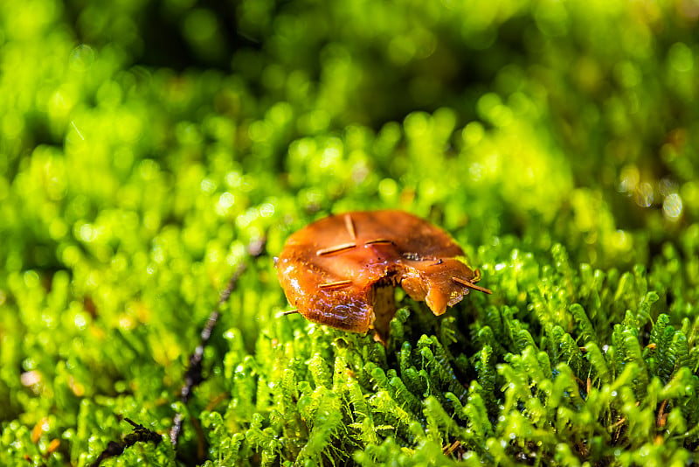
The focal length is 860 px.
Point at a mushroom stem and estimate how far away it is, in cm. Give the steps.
Position in the image: (384, 310)
Edges: (382, 343), (384, 284)
Apparent size = √((384 − 382)² + (343 − 284)²) = 59 px
True size ≈ 1.5 cm
Distance = focal length × true size ÷ apparent size = 860 × 1.5 ÷ 59 = 21.9 cm
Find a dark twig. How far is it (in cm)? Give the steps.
Position in the image: (206, 336)
Edges: (169, 439), (255, 241)
Apparent size = √((255 − 169)² + (439 − 241)²) = 216 px
True size ≈ 5.7 cm
Distance = focal length × true size ÷ apparent size = 860 × 5.7 ÷ 216 = 22.7 cm
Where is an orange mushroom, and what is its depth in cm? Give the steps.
Position in the image: (371, 268)
Edges: (277, 272), (476, 270)
Apparent size = √((476 − 277)² + (272 − 270)²) = 199 px
True size ≈ 4.8 cm
Distance = focal length × true size ÷ apparent size = 860 × 4.8 ÷ 199 = 20.7 cm
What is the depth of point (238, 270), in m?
0.243
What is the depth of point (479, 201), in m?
0.264
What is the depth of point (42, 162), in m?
0.298
